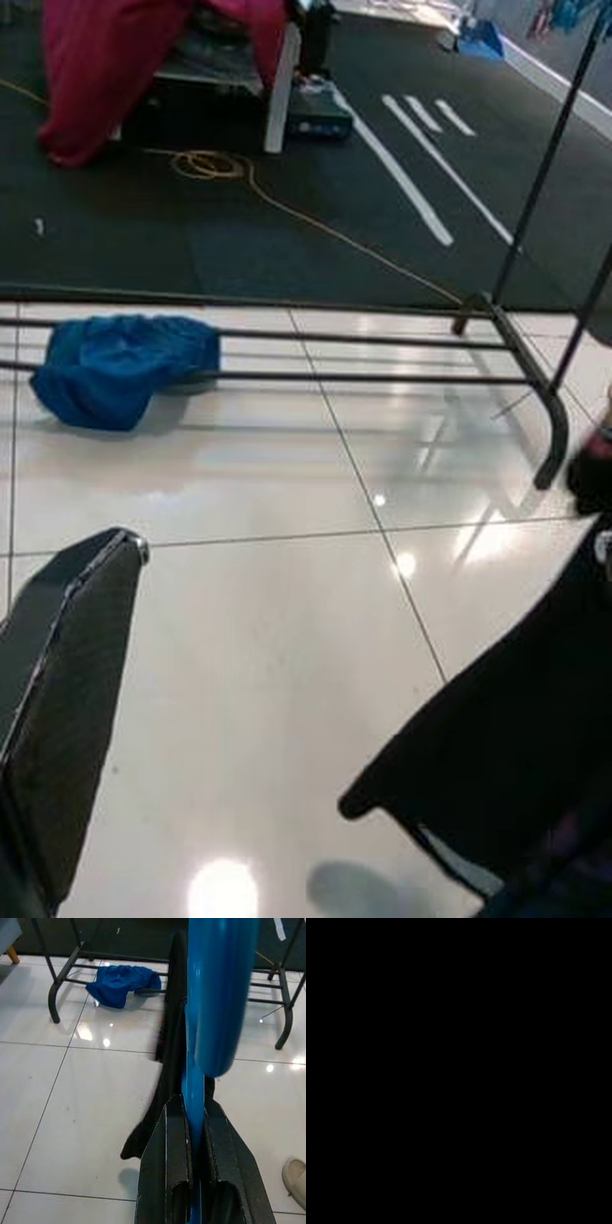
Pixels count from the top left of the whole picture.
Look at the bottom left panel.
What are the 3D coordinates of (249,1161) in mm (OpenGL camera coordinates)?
(26, -25, -69)

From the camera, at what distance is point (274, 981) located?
1.262 metres

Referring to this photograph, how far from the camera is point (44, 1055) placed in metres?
1.061

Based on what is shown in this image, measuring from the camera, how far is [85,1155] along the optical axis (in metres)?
0.841

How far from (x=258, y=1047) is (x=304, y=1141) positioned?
0.406 meters

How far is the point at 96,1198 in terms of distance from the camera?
0.772 metres

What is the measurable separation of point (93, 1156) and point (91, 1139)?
5.6 centimetres

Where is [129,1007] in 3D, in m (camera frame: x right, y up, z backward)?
(-0.111, 0.302, -1.220)

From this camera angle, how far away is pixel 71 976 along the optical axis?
132.2cm

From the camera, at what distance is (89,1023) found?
46.01 inches

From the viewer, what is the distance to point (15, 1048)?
3.519 ft

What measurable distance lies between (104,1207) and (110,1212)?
0.82 inches

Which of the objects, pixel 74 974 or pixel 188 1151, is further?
pixel 74 974

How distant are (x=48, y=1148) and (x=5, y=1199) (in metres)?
0.172

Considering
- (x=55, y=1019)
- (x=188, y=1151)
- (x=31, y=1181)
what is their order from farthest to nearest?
(x=55, y=1019), (x=31, y=1181), (x=188, y=1151)

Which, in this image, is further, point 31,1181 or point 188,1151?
point 31,1181

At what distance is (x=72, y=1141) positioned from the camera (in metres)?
0.868
